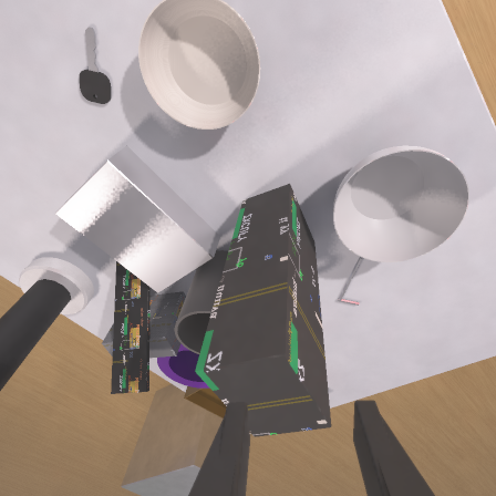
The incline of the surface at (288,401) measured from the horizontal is 0 degrees.
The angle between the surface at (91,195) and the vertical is 90 degrees.
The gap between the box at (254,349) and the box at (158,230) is 4.6 cm.
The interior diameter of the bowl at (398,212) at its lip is 11.5 cm.
